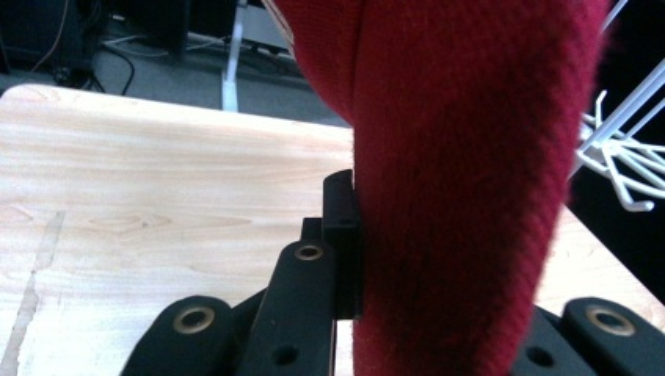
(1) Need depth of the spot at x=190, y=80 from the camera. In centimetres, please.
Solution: 154.7
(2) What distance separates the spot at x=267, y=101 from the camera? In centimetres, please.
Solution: 165.1
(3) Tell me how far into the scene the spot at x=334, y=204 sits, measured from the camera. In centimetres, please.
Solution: 9.5
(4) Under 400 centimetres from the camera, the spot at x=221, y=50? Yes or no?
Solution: Yes.
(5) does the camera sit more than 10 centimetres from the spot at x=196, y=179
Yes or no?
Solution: Yes.
